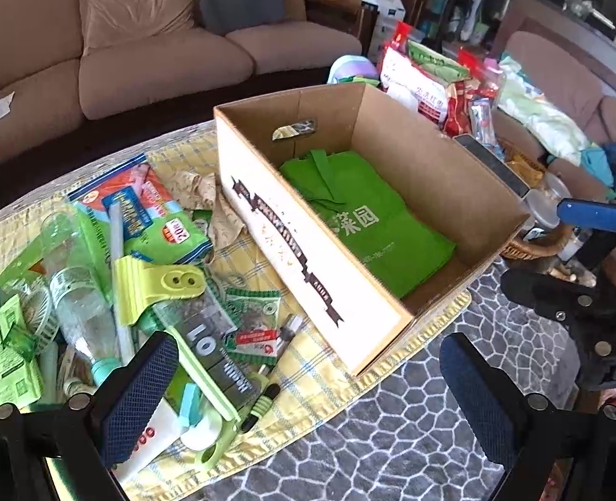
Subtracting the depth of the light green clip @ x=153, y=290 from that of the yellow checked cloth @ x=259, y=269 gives 12 centimeters.
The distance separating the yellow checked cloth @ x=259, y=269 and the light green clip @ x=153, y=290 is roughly 15 centimeters.
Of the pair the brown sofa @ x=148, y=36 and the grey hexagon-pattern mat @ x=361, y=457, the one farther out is the brown sofa.
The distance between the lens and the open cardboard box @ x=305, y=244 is 30 centimeters.
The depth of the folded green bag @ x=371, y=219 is 47 centimeters.
